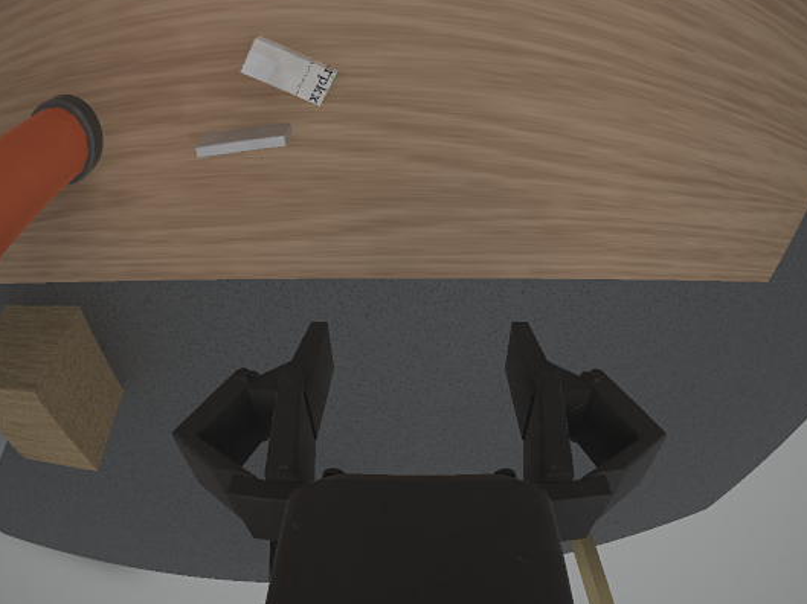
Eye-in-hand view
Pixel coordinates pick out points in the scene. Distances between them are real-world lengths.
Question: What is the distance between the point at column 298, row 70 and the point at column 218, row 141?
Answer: 89 mm

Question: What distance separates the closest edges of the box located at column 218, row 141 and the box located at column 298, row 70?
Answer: 29 mm

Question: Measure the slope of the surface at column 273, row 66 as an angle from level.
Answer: 0 deg

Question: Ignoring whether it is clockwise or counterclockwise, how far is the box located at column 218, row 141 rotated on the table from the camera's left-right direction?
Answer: 1 deg

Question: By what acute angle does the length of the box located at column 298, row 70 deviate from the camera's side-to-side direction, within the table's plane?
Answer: 30 deg

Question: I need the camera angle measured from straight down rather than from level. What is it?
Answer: 41 deg

